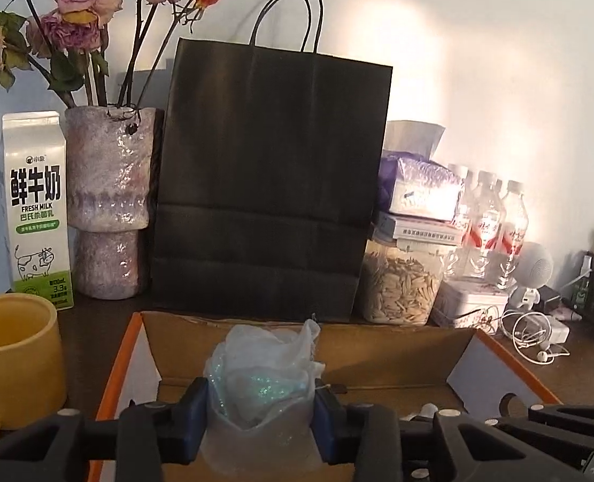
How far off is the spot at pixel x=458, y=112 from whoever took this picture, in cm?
58.7cm

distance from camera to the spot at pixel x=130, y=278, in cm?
47.7cm

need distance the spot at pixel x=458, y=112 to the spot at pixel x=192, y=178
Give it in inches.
16.9in

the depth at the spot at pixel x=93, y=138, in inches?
15.7in

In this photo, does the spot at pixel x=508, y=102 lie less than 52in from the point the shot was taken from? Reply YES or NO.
YES

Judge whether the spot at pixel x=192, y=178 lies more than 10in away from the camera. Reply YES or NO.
YES

